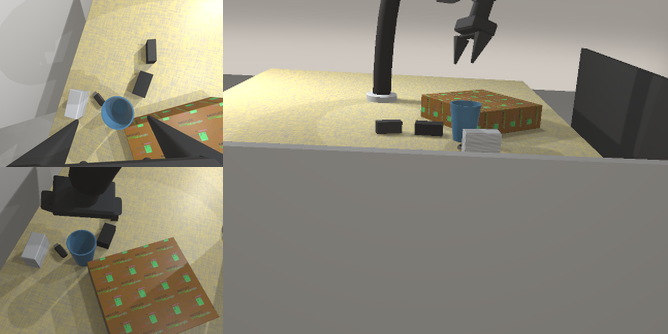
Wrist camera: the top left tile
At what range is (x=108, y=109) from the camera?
252mm

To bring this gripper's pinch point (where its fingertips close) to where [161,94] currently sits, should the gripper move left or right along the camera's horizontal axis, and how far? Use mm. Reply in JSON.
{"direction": "right", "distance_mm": 136}

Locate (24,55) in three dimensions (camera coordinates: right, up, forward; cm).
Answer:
(-41.8, 13.5, 47.7)

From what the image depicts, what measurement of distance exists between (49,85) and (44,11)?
430 millimetres

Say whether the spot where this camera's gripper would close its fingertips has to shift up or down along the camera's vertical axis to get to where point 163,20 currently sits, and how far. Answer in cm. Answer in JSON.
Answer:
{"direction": "up", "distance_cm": 22.7}

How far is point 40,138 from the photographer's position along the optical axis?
1031 mm

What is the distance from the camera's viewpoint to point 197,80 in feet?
0.859

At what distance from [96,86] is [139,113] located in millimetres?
148

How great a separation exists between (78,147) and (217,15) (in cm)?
53.8

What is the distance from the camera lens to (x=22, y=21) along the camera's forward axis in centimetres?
42.9

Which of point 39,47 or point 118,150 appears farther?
point 39,47

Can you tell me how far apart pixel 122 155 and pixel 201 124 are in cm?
21.0

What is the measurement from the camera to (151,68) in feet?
0.930

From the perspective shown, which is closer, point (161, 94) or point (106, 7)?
point (161, 94)

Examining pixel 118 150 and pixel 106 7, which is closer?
pixel 118 150

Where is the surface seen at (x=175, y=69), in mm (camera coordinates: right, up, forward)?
(177, 38, 272)

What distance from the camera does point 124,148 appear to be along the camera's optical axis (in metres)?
0.280

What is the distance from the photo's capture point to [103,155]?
289 mm

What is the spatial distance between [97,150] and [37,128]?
1.095 metres

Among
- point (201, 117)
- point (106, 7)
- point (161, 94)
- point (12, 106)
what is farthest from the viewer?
point (12, 106)

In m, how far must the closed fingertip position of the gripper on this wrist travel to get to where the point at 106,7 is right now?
0.353

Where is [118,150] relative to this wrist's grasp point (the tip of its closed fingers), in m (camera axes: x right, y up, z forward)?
(0.019, -0.149, 0.160)

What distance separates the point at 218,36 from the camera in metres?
0.260

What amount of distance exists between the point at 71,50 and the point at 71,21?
0.196 metres

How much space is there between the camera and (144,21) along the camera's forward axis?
29.6cm

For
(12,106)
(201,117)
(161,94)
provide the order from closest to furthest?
(201,117)
(161,94)
(12,106)

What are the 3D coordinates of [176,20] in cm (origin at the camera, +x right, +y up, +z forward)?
(18.5, 17.8, 28.1)
